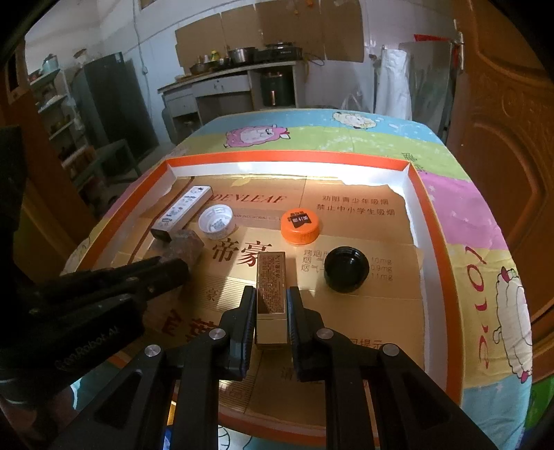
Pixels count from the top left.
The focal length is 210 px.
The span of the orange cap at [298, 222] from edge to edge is 2.8 centimetres.
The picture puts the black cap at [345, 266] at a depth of 13.1 centimetres.
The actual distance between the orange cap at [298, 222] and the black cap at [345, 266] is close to 4.8 centimetres.
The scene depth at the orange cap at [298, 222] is 15.6 centimetres.
